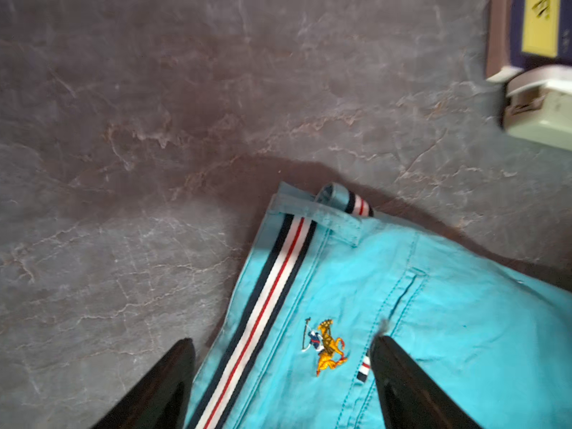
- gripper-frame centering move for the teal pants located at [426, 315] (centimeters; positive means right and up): (9.3, -3.9)
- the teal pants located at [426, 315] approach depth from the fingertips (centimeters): 4.9
